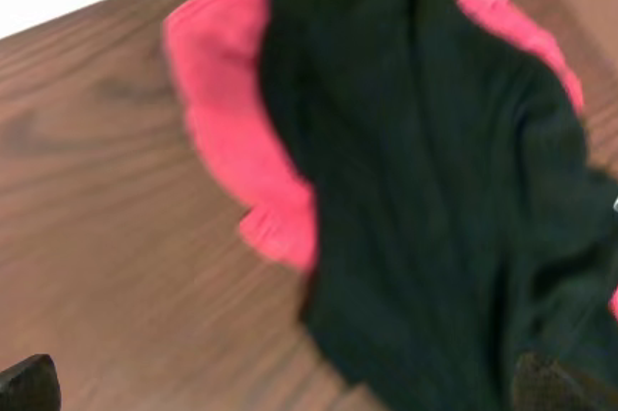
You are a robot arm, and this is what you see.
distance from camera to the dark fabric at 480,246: 33 cm
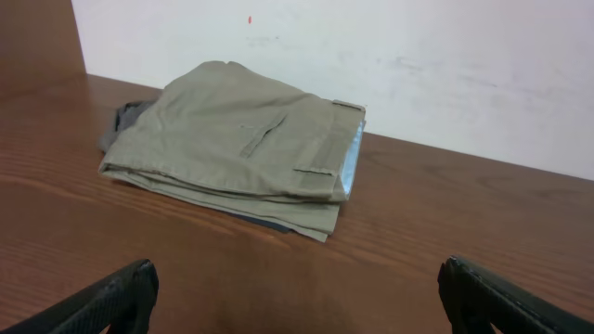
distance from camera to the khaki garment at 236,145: 37 cm
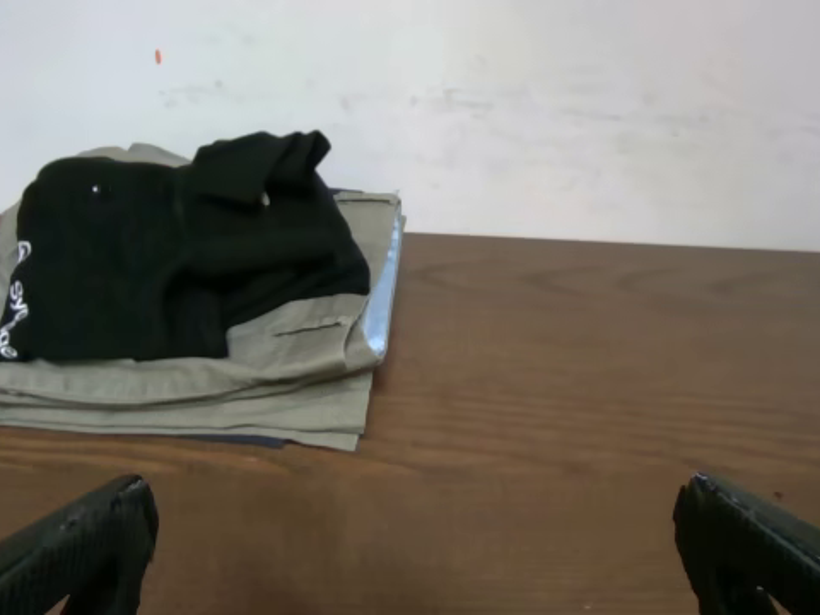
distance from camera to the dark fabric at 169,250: 34 cm
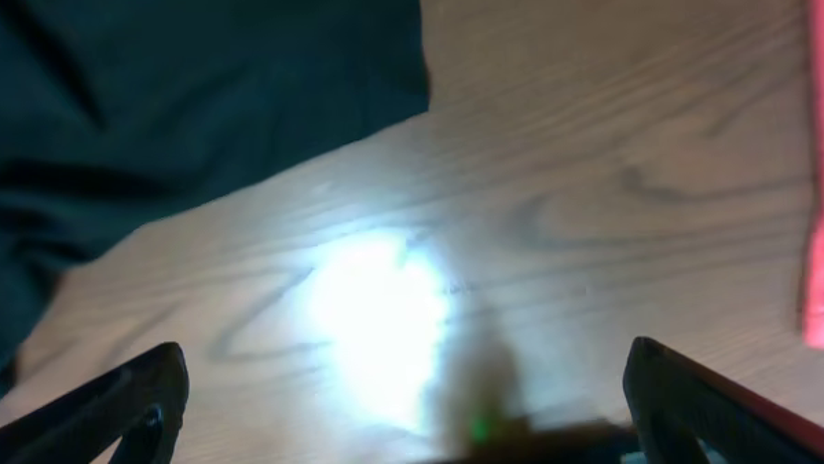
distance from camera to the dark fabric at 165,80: 27 cm
